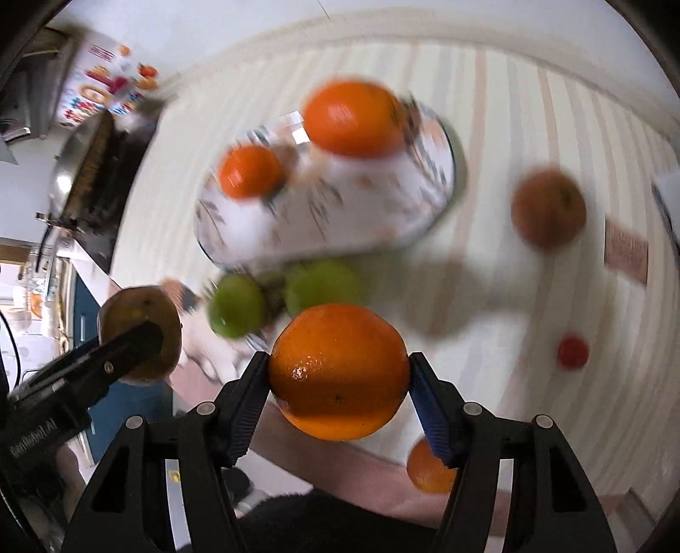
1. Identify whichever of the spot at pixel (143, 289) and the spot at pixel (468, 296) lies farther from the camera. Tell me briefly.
Looks like the spot at pixel (468, 296).
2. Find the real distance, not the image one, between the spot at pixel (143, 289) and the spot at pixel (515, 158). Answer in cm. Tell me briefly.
Roughly 29.7 centimetres.
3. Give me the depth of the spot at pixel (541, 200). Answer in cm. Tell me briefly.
12.7 centimetres.
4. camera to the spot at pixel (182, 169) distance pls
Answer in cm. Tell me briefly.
Estimated at 33.6 centimetres.
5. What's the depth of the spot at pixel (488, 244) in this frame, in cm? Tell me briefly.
18.2 centimetres from the camera.
